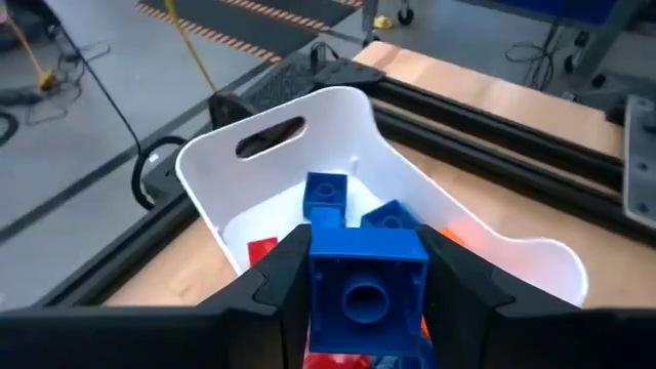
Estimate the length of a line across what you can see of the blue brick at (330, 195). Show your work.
Actual span ~ 3.3 cm
Endpoints: (304, 194), (346, 197)
Apparent span = sqrt((346 - 304)**2 + (197 - 194)**2) = 42 px
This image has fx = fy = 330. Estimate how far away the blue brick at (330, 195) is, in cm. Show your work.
Distance from the camera = focal length * actual span / apparent span = 330 * 3.3 / 42 = 25.9 cm
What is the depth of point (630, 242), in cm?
26.8
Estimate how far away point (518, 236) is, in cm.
27.7
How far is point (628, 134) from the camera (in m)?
0.310
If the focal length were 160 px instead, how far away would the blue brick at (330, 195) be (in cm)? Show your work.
Distance from the camera = focal length * actual span / apparent span = 160 * 3.3 / 42 = 12.6 cm
